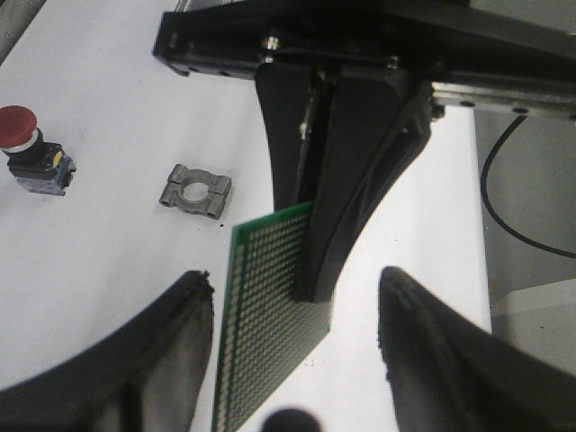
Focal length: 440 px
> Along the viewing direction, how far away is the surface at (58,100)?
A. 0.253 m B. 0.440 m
B
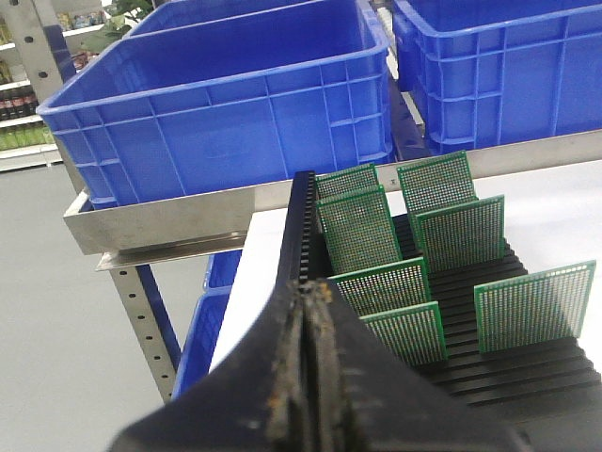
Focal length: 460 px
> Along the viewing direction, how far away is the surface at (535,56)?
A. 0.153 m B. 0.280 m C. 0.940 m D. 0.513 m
D
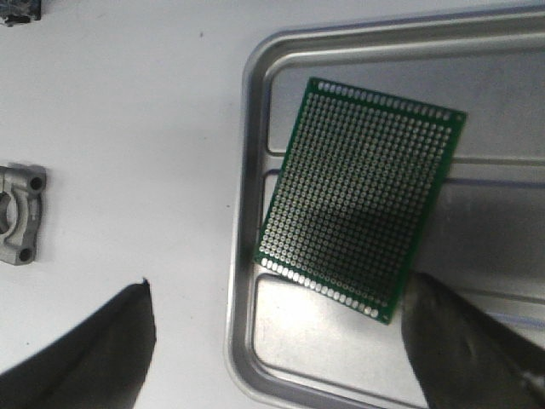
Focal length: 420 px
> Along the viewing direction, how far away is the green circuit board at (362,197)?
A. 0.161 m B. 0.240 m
A
